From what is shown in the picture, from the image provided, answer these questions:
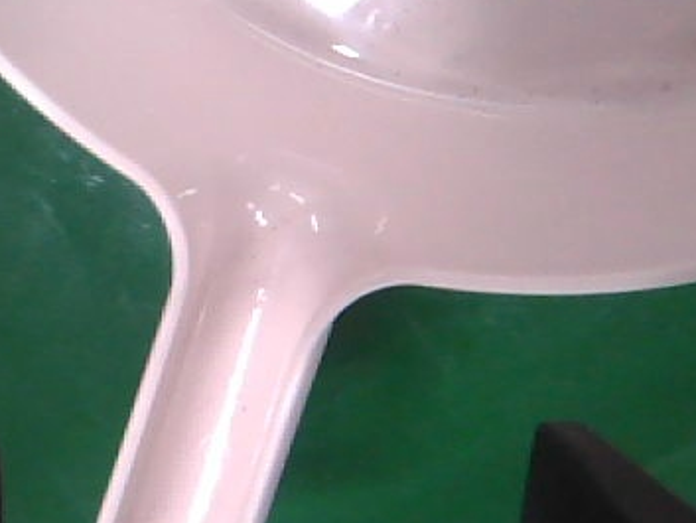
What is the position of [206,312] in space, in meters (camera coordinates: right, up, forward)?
(-0.024, -0.009, 0.165)

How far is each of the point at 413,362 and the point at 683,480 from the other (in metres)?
0.07

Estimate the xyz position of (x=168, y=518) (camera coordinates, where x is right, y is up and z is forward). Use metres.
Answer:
(-0.033, -0.047, 0.178)

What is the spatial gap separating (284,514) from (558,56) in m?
0.14

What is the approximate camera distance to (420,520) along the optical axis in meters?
0.27

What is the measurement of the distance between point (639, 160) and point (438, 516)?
12.2 centimetres

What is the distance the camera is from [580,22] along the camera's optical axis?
8.03 inches

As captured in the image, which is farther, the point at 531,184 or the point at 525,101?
the point at 525,101

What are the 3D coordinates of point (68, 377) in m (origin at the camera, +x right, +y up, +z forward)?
(-0.079, -0.033, 0.271)

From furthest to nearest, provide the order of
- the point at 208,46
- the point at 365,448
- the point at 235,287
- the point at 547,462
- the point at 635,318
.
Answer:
the point at 365,448 → the point at 635,318 → the point at 208,46 → the point at 235,287 → the point at 547,462

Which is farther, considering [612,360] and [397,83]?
[612,360]

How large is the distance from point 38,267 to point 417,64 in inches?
4.62

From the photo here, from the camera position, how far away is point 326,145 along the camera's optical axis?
0.19 meters

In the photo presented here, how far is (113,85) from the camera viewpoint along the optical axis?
0.582 ft

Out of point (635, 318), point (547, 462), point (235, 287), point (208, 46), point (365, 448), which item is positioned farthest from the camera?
point (365, 448)

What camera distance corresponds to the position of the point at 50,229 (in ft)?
0.83

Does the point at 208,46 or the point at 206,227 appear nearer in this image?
the point at 206,227

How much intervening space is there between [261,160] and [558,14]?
0.07 meters

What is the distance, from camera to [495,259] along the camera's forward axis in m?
0.16

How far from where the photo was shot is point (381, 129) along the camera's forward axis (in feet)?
0.65

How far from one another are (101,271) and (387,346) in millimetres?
78

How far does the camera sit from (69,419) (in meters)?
0.28

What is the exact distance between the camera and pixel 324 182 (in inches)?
6.87
